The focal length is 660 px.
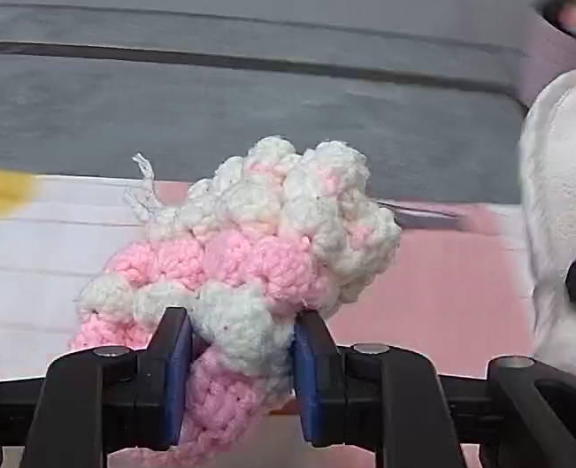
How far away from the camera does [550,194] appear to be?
216mm

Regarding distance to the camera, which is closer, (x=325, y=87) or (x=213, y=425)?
(x=213, y=425)

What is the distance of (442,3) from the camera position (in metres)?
1.629

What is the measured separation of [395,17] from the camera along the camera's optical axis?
164.8 centimetres

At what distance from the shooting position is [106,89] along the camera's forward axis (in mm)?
1311

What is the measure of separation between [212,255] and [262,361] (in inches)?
1.19

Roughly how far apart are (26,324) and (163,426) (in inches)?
13.06

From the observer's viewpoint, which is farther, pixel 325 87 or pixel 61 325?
pixel 325 87

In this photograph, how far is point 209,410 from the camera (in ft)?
0.433

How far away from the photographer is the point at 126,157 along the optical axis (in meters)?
1.173

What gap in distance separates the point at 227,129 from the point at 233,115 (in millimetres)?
51

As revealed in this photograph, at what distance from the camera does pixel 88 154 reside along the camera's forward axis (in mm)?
1161

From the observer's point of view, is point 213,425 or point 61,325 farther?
point 61,325

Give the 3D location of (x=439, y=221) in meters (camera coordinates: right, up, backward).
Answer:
(0.123, 0.009, -0.532)

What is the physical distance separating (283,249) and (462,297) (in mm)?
361

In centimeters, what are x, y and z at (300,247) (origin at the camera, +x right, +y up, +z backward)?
(0.3, -0.3, -14.4)

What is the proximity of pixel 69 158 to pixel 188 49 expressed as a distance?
47.4cm

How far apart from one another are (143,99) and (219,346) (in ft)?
4.097

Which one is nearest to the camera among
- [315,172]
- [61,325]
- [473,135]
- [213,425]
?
[213,425]

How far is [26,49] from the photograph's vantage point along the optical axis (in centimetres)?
138.0

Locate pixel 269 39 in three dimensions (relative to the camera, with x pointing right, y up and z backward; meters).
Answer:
(-0.043, 0.472, -1.566)

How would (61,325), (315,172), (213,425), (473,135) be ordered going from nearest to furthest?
(213,425)
(315,172)
(61,325)
(473,135)

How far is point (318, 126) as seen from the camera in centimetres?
133.5
